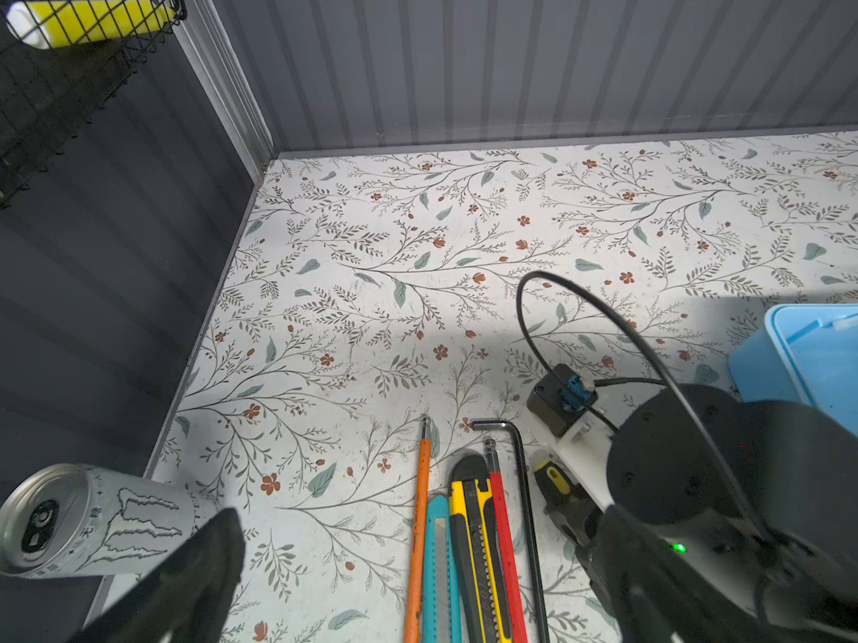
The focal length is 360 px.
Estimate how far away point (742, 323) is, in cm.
38.5
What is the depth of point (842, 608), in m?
0.12
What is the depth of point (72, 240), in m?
0.33
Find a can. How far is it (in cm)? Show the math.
Location: (84, 521)
Edges: (100, 467), (106, 574)
Size in the image = √((106 − 100)² + (574 − 467)²) = 107 px
True size ≈ 6.3 cm
Distance = focal length × true size / size in the image = 360 × 6.3 / 107 = 21.2 cm
